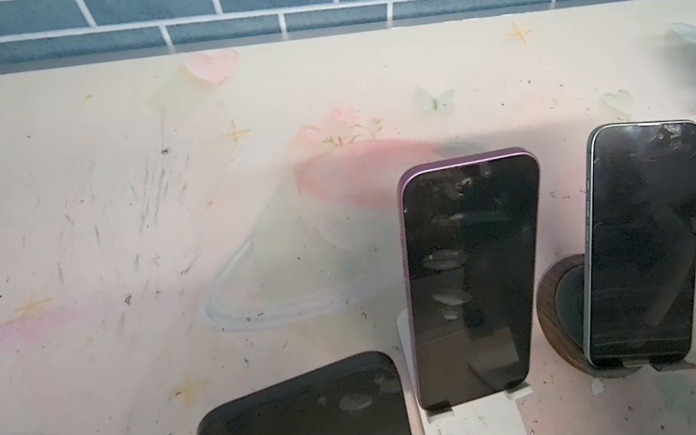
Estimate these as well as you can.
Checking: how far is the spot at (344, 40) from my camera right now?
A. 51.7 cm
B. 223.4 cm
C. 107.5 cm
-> A
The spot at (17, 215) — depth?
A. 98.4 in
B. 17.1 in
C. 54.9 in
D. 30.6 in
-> B
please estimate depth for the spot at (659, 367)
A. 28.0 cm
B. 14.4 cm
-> A
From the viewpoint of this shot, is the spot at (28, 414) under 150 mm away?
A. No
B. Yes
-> A
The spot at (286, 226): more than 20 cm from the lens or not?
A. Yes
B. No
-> A
